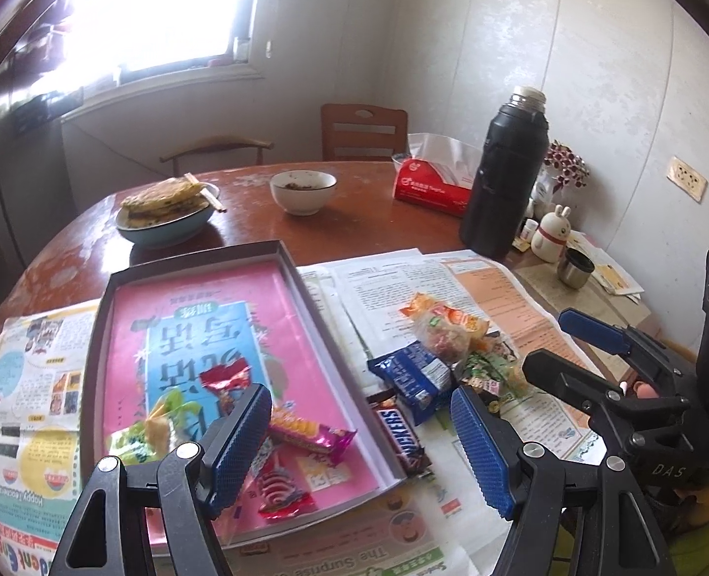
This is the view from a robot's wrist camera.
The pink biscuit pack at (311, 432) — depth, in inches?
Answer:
7.6 in
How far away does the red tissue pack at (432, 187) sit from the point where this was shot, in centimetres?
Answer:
57.6 cm
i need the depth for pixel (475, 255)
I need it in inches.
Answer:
18.8 in
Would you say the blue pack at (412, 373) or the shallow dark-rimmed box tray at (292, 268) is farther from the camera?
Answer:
the shallow dark-rimmed box tray
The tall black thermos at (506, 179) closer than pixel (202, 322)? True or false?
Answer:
false
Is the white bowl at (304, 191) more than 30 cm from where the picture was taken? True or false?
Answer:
true
